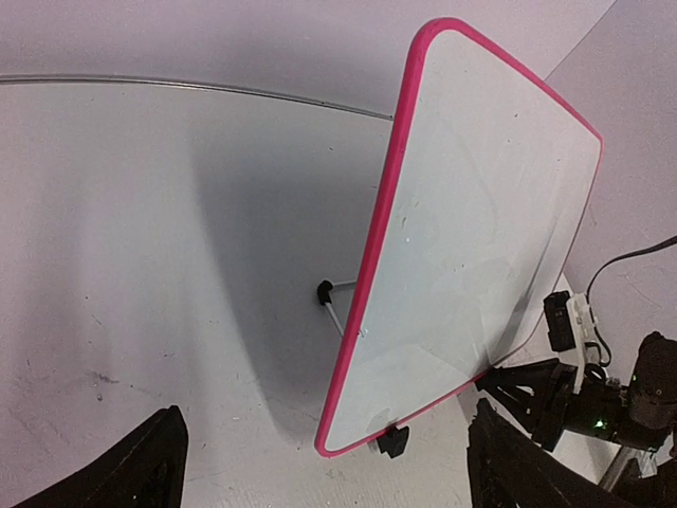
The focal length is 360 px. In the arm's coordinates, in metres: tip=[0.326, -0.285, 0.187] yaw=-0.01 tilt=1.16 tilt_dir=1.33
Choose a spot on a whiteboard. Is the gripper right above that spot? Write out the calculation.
Whiteboard: pixel (492, 159)
Spot straight below the gripper: (211, 456)
Offset right in the image ≈ 0.085 m
Offset up in the image ≈ 0.135 m
Image right, in the arm's axes = (cos(yaw), sin(yaw)) = (cos(-0.01), sin(-0.01)) = (1.000, -0.010)
Image up, in the arm's axes = (-sin(yaw), cos(yaw)) = (0.010, 1.000)
Move = offset right × image right + offset up × image up = 0.085 × (1.000, -0.010) + 0.135 × (0.010, 1.000) = (0.086, 0.134) m
New position = tip + move = (0.326, -0.285) + (0.086, 0.134) = (0.412, -0.151) m
Length of the move = √(0.086² + 0.134²) = 0.159 m
Lined up (within 0.02 m)? 0.159 ≥ 0.02, so no
